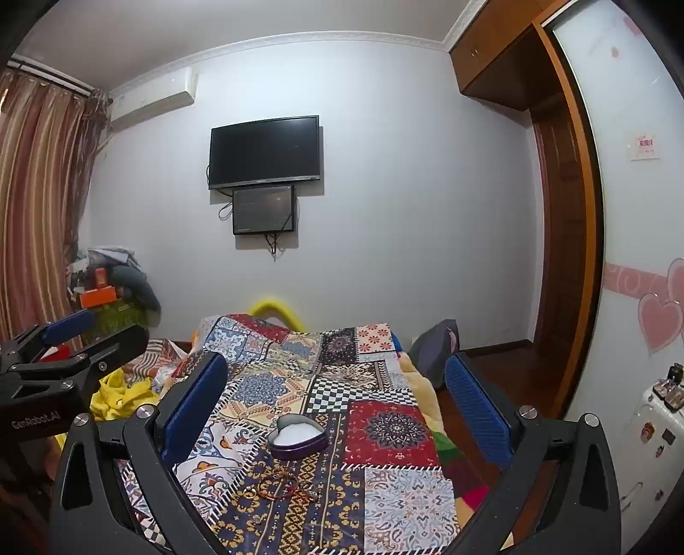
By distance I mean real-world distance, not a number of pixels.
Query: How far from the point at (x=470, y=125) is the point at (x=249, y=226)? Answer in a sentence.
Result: The segment joining the point at (x=249, y=226) and the point at (x=470, y=125) has a length of 1.7m.
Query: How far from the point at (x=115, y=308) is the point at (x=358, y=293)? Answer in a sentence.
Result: The segment joining the point at (x=358, y=293) and the point at (x=115, y=308) has a length of 1.6m.
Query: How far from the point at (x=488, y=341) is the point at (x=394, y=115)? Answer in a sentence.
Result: The segment joining the point at (x=394, y=115) and the point at (x=488, y=341) has a length of 1.8m.
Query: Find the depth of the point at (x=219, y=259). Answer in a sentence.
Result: From the viewpoint of this photo, the point at (x=219, y=259) is 1.6m away.
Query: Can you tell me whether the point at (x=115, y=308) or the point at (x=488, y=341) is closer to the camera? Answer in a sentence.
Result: For the point at (x=115, y=308) versus the point at (x=488, y=341), closer to the camera is the point at (x=115, y=308).
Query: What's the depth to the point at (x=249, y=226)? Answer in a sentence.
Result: The depth of the point at (x=249, y=226) is 1.5m.
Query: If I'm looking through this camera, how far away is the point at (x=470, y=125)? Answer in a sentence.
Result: Looking through the camera, the point at (x=470, y=125) is about 1.5m away.
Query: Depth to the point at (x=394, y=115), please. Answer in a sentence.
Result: The z-distance from the camera to the point at (x=394, y=115) is 1.5m.
